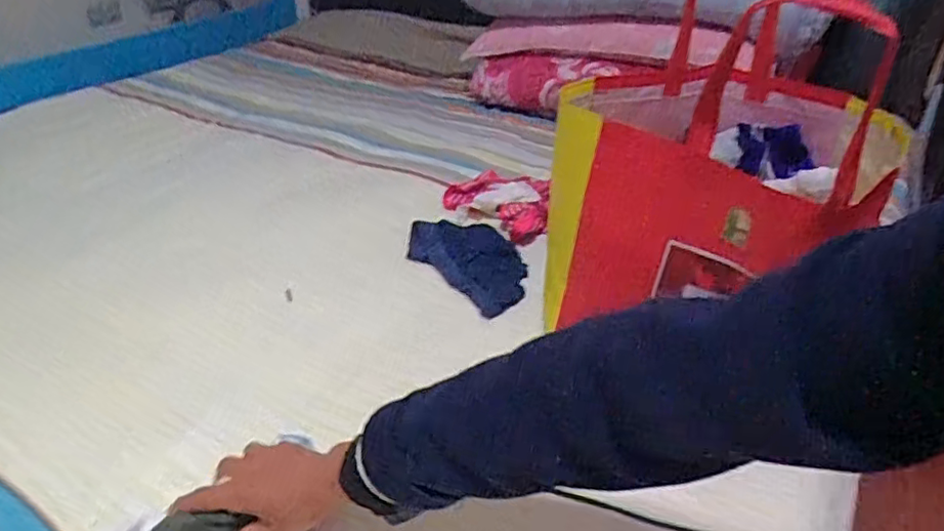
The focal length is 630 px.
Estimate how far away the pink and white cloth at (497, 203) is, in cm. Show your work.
Edge pixels: (442, 197), (548, 214)
Physical span ≈ 17.0 cm
Span in pixels = √((548 - 442)² + (214 - 197)²) = 107 px
Depth = focal length · physical span / span in pixels = 630 · 17.0 / 107 = 100.1 cm
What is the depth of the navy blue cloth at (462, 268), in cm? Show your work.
Edge pixels: (414, 220), (520, 301)
Physical span ≈ 18.7 cm
Span in pixels = √((520 - 414)² + (301 - 220)²) = 133 px
Depth = focal length · physical span / span in pixels = 630 · 18.7 / 133 = 88.6 cm
